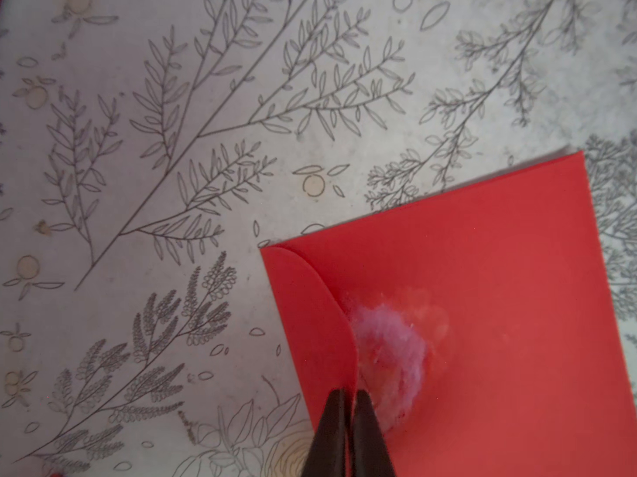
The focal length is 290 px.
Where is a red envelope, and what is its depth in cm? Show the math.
Position in the image: (464, 277)
Opposite edges: (301, 385), (614, 318)
Size in pixels = √((614 − 301)² + (385 − 318)²) = 320 px
Physical size ≈ 11.1 cm
Depth = focal length × physical size / size in pixels = 290 × 11.1 / 320 = 10.1 cm
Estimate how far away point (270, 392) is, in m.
0.105
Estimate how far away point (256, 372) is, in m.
0.105
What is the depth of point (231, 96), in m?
0.097
